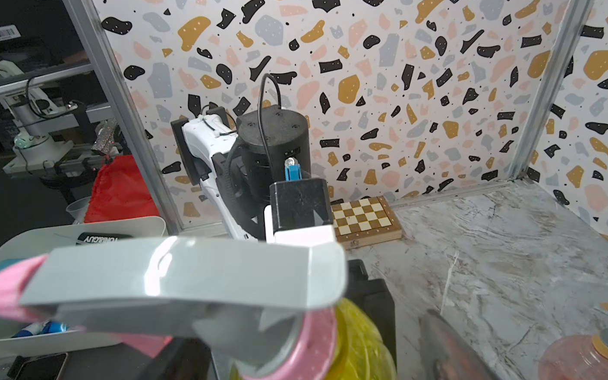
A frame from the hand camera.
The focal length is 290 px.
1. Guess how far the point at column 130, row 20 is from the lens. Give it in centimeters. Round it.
52 centimeters
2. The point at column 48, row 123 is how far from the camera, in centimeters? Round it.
64 centimeters
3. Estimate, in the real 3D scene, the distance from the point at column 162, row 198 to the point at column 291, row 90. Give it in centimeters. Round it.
39 centimeters
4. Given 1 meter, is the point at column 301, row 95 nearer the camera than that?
yes
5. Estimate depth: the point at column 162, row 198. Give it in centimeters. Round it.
72 centimeters
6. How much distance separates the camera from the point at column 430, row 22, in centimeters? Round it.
61 centimeters
